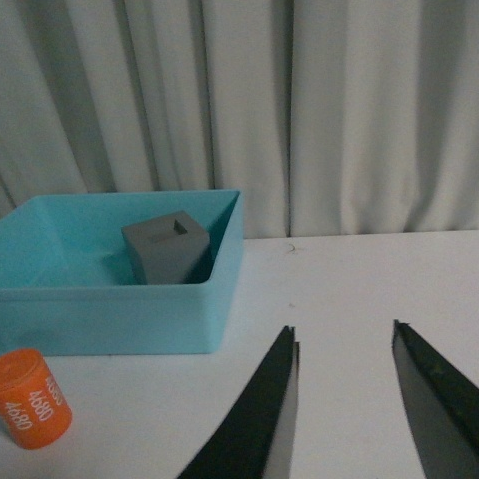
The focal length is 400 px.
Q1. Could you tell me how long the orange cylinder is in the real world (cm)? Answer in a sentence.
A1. The object referred to as the orange cylinder is roughly 8.9 cm long.

